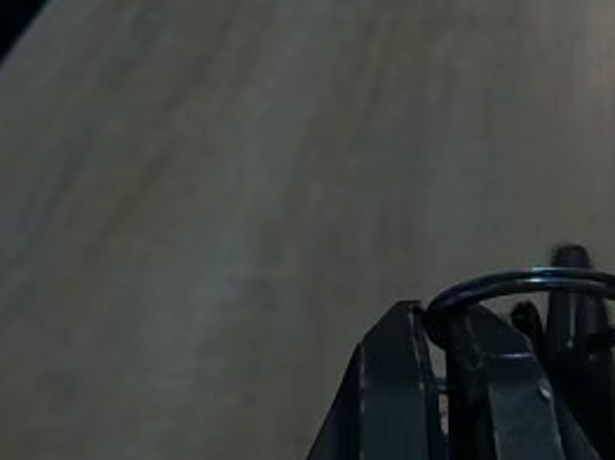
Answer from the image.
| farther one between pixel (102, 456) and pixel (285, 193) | pixel (285, 193) |
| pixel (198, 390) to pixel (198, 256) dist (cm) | 4 |
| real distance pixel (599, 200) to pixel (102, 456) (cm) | 14 |
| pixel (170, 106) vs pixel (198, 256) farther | pixel (170, 106) |
